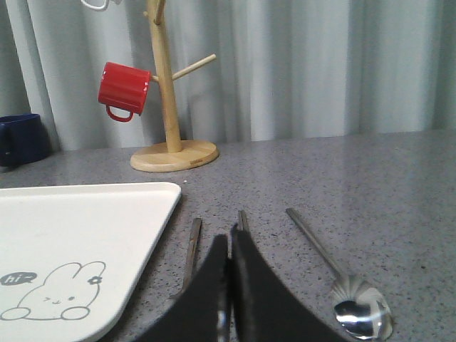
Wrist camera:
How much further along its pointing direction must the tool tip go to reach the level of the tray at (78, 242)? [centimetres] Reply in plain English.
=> Along where the gripper points, the separation between its tips and the tray at (78, 242) is 20 centimetres.
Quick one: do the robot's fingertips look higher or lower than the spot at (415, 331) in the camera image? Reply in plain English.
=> In the camera image, the robot's fingertips appear higher than the spot at (415, 331).
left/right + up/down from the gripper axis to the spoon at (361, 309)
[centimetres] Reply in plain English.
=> The in-plane displacement from the gripper axis to the spoon at (361, 309) amounts to 9 centimetres right and 10 centimetres down.
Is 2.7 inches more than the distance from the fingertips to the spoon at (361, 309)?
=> No.
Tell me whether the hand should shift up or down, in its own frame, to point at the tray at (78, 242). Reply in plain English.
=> In the end effector's frame, pointing straight at the tray at (78, 242) requires the gripper to move down.
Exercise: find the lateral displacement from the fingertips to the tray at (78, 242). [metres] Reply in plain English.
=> In the left-right direction, the tray at (78, 242) is displaced from the claw by 0.15 metres left.
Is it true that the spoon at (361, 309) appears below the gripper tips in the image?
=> Yes.
